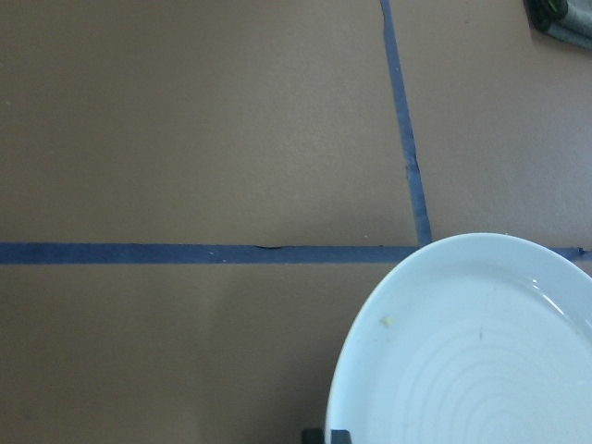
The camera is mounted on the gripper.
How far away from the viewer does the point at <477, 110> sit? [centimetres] 30.5 centimetres.
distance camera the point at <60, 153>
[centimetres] About 20.6 centimetres from the camera.
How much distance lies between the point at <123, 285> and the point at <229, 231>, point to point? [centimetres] Just about 5.6 centimetres.
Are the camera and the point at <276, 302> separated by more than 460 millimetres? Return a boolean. false
